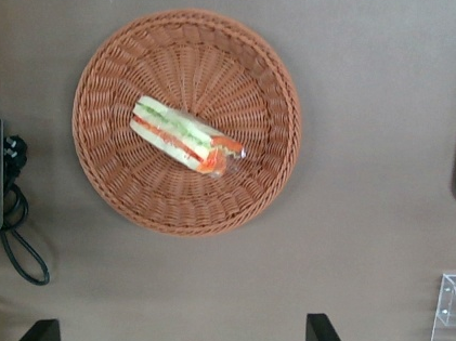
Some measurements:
width of the basket in scene: 298mm
